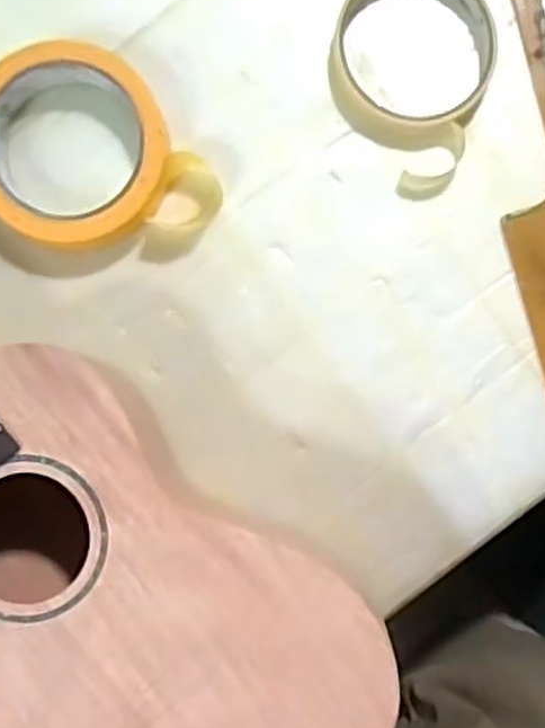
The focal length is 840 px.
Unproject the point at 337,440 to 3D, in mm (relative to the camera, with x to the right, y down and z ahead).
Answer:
(36, 42, 452)

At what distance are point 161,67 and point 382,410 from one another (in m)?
0.21

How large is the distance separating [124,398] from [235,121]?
0.16 m

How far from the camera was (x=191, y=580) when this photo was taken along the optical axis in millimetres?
381

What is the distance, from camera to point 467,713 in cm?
49.2

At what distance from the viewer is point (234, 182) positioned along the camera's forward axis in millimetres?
460

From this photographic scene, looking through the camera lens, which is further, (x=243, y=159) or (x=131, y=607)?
(x=243, y=159)

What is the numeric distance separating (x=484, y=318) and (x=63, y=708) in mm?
287

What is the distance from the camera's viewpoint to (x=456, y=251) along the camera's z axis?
0.46 m

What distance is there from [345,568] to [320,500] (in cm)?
3.9

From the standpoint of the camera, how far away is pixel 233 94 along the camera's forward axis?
0.46 m

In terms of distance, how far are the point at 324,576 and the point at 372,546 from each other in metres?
0.07

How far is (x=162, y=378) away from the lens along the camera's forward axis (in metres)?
0.46

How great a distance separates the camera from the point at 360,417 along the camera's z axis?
45.1 cm

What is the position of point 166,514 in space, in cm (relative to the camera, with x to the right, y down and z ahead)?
(-4.8, 7.0, 38.6)

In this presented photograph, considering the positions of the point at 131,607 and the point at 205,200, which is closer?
the point at 131,607

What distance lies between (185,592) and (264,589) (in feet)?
0.12

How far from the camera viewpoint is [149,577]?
382 millimetres

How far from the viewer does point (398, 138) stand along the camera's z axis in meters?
0.46

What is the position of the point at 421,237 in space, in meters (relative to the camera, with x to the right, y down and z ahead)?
(0.081, -0.067, 0.458)
